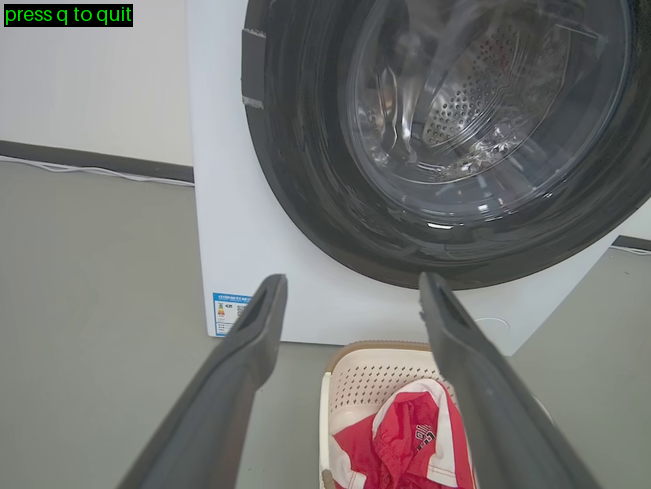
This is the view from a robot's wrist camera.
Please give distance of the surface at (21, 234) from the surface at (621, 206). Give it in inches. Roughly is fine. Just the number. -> 44
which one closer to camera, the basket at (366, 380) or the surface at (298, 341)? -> basket at (366, 380)
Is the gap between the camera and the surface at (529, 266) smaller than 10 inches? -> No
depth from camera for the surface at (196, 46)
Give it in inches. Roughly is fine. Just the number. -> 12
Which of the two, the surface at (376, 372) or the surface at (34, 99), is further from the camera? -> surface at (34, 99)
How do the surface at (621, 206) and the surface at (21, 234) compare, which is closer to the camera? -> surface at (621, 206)
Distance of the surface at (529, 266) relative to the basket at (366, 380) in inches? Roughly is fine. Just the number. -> 11
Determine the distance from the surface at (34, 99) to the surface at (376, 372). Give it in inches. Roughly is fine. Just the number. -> 45
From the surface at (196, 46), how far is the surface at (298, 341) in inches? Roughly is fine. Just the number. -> 18
